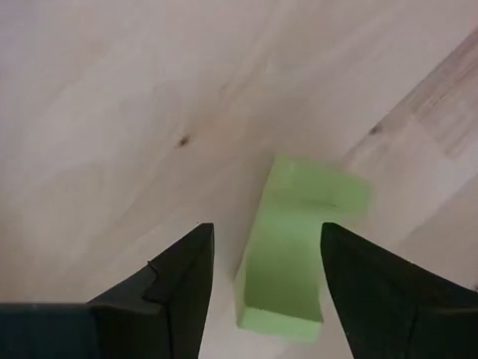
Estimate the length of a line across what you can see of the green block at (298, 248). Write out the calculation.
True size ≈ 7.0 cm
Endpoints: (268, 334), (327, 166)
Size in pixels = √((327 - 268)² + (334 - 166)²) = 178 px
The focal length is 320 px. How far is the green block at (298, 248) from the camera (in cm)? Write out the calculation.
Distance from the camera = focal length · true size / size in pixels = 320 · 7.0 / 178 = 12.6 cm
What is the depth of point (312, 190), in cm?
12.8
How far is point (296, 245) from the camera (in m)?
0.130
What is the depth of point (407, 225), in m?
0.145
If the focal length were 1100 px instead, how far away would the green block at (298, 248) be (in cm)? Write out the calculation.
Distance from the camera = focal length · true size / size in pixels = 1100 · 7.0 / 178 = 43.3 cm
